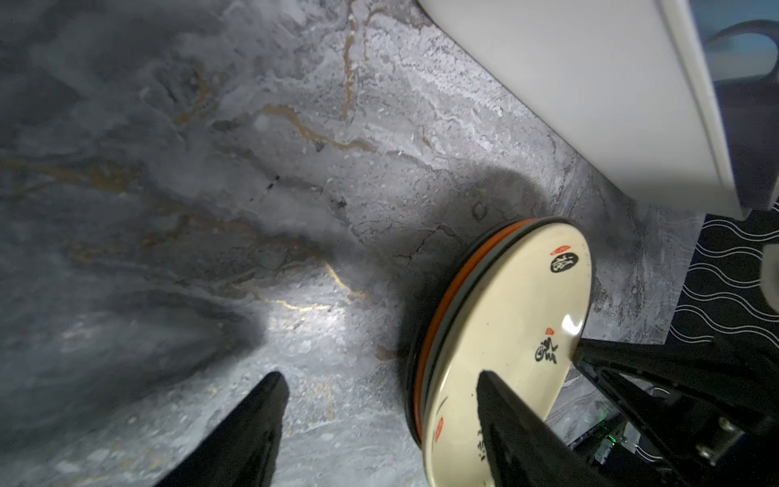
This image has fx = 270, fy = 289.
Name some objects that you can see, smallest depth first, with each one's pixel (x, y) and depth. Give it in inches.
1. orange plate: [481, 252], 5.7 in
2. black plate: [424, 321], 6.1 in

